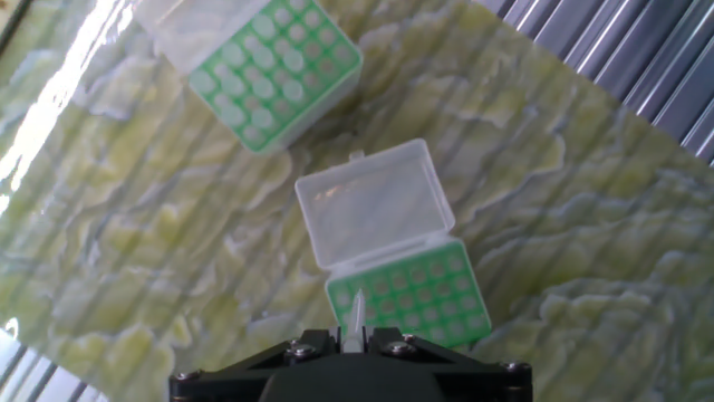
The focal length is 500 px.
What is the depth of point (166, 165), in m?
0.55
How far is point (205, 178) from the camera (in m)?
0.55
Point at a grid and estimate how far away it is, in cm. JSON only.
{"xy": [271, 73], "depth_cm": 40.8}
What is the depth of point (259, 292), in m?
0.56
